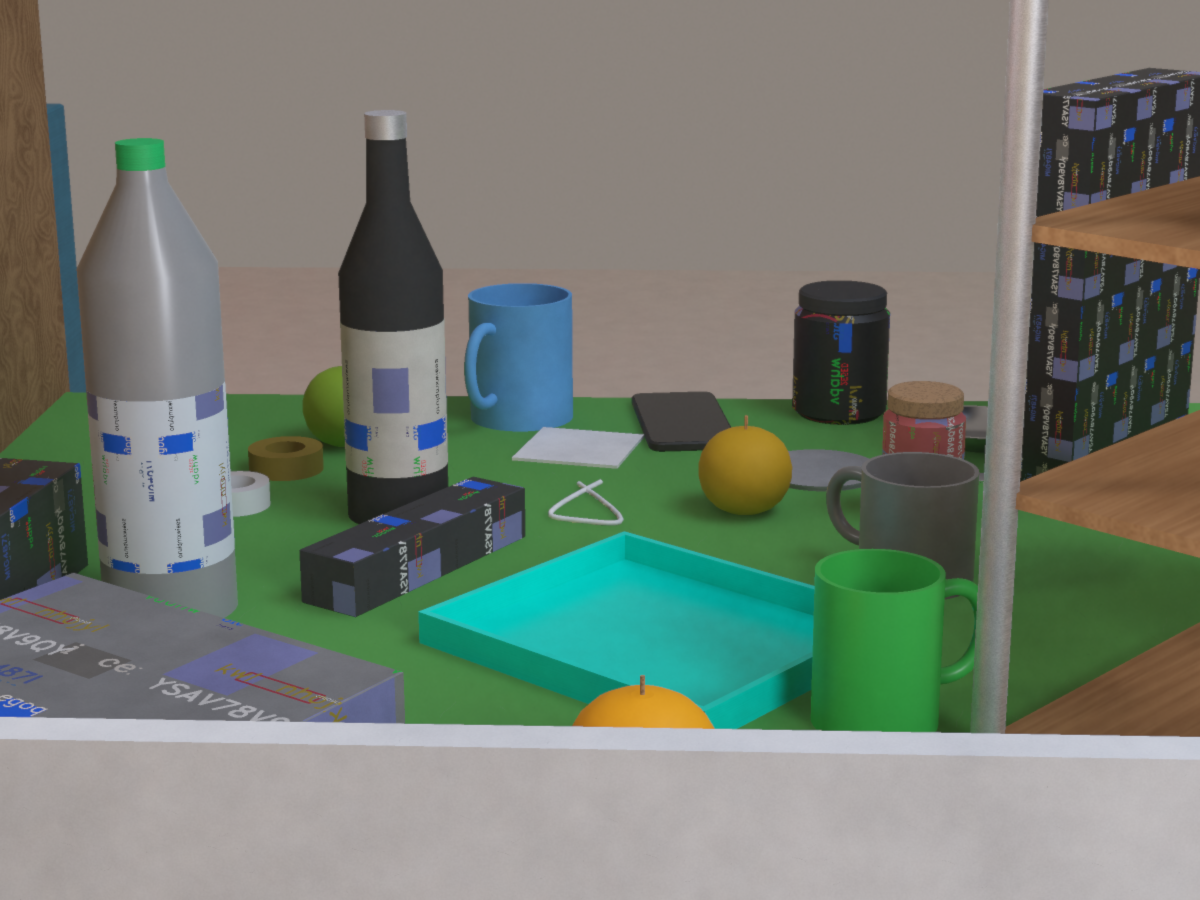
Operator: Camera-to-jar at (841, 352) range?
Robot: 1.77 metres
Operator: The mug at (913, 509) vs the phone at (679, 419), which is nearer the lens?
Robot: the mug
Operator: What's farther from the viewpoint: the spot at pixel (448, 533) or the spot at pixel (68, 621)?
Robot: the spot at pixel (448, 533)
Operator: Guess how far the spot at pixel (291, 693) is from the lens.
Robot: 1.12 metres
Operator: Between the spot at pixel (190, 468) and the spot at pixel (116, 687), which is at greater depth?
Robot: the spot at pixel (190, 468)
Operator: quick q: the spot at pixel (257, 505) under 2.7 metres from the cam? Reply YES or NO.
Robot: YES
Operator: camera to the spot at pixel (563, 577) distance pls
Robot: 1.42 metres
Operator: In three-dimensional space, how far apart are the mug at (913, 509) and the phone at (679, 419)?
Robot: 0.43 metres
